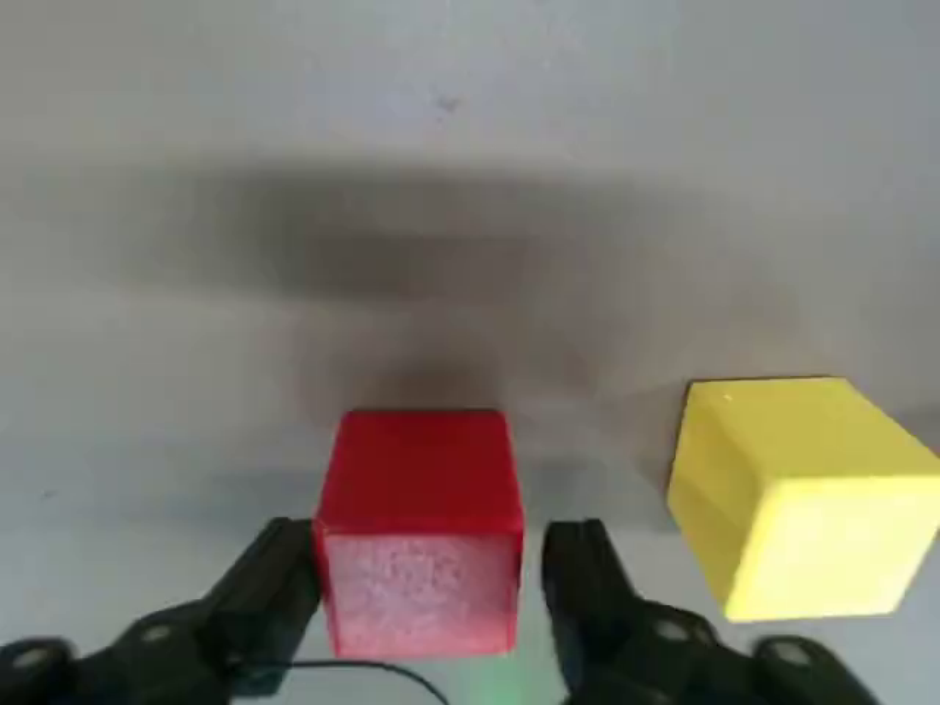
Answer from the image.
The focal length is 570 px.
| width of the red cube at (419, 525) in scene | 45 mm |
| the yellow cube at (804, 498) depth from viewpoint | 132 mm |
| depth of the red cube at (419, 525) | 124 mm |
